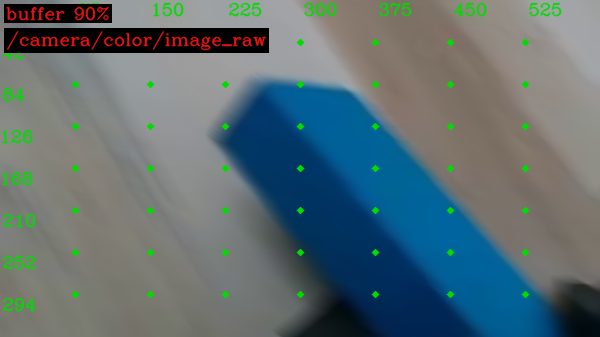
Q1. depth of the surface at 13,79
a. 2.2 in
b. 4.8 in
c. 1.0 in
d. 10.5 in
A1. b. 4.8 in

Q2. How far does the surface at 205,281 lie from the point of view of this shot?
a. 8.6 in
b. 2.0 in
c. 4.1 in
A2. c. 4.1 in

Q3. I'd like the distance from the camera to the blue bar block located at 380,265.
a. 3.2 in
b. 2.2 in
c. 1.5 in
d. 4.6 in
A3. a. 3.2 in

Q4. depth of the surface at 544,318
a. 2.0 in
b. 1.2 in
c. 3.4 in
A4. c. 3.4 in

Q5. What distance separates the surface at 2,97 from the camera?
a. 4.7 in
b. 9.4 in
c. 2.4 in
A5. a. 4.7 in

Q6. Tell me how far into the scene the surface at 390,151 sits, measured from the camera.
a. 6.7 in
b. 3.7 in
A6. b. 3.7 in

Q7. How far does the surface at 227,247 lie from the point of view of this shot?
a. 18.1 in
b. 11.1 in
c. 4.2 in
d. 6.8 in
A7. c. 4.2 in

